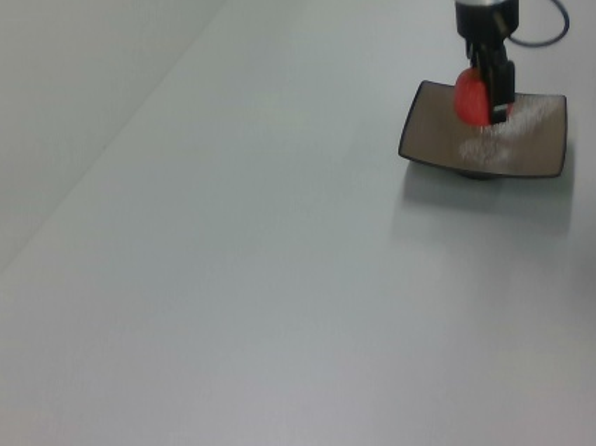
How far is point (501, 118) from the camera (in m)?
1.12
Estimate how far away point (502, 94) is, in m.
1.08
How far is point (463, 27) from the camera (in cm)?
107.0
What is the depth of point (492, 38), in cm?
105.6
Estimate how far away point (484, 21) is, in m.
1.04
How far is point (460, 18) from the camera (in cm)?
106.7
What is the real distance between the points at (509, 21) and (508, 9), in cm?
1.8
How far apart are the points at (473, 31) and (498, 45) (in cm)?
3.6
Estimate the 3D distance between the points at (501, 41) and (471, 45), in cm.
5.7
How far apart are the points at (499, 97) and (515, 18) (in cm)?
9.8
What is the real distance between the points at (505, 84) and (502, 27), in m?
0.07
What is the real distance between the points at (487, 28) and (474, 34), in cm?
1.8
